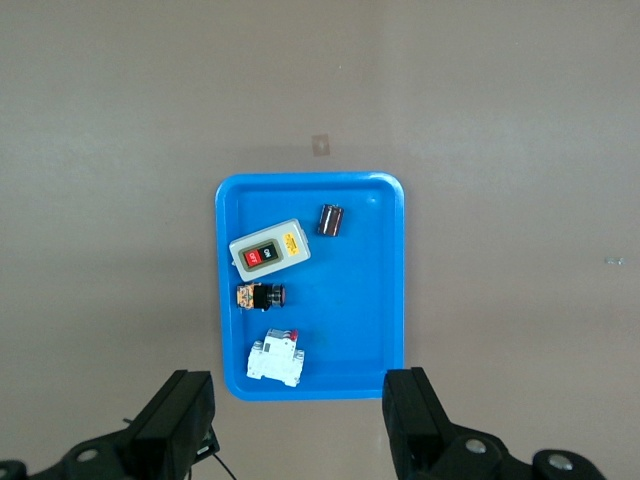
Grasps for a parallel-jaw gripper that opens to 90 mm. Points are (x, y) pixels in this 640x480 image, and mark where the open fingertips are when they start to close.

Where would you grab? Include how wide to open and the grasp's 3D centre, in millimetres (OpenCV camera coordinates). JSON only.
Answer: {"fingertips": [[313, 215], [347, 224]], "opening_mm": 50, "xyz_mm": [10, -35, 563]}

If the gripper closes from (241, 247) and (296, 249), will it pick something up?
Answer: No

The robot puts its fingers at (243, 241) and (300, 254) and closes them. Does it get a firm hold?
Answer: No

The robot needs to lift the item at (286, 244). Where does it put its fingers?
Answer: [[261, 221], [281, 273]]

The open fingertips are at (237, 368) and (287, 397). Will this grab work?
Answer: No

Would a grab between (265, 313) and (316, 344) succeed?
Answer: No

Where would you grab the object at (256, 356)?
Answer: [[249, 345], [307, 357]]

